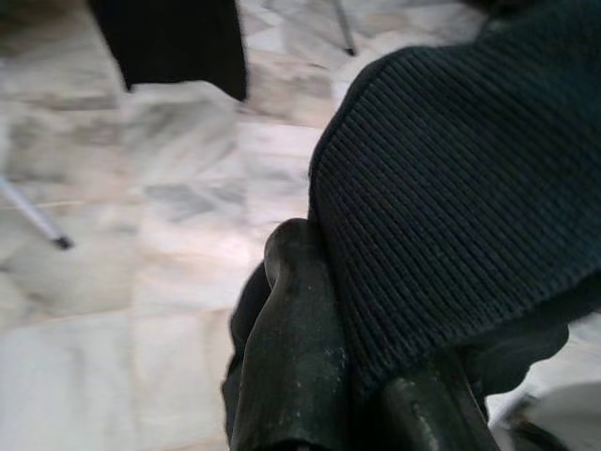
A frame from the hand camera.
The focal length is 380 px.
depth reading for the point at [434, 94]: 7 cm
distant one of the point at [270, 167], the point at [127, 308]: the point at [270, 167]
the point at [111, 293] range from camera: 84 cm
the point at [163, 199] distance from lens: 95 cm
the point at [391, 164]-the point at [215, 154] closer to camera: the point at [391, 164]
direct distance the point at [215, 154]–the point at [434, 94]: 102 cm
